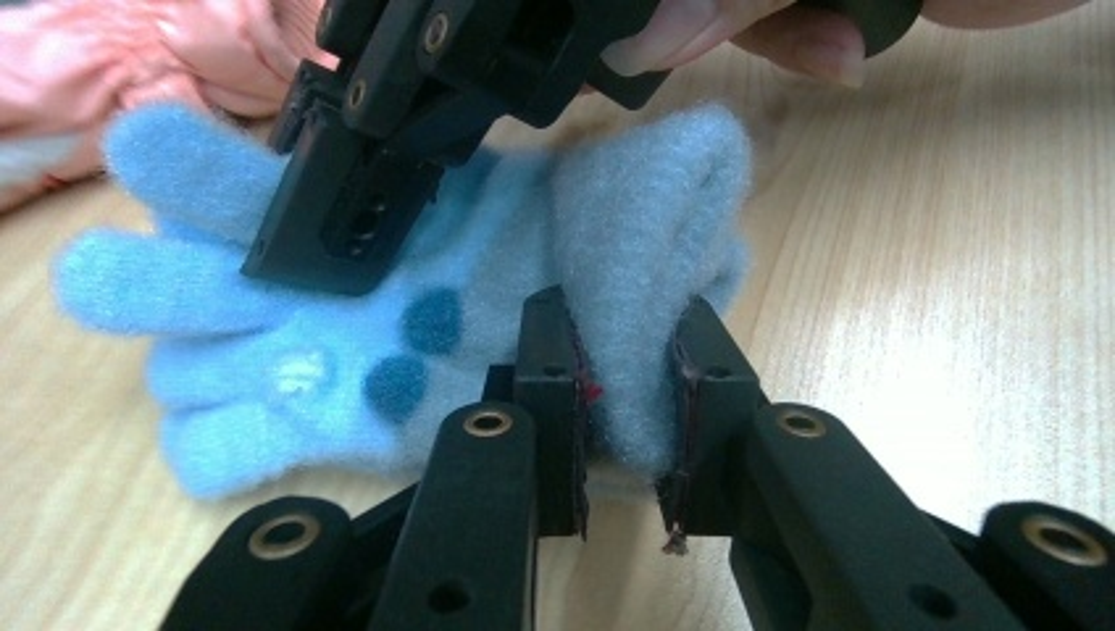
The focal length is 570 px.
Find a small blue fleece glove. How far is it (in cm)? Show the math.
Location: (303, 377)
Endpoints: (61, 301), (727, 301)
Apparent span = 727 − 61 = 666 px
True span ≈ 12.4 cm
Depth = focal length × true span / apparent span = 570 × 12.4 / 666 = 10.6 cm
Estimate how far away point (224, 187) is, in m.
0.10
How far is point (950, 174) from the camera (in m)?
0.15
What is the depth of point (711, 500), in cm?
7.9
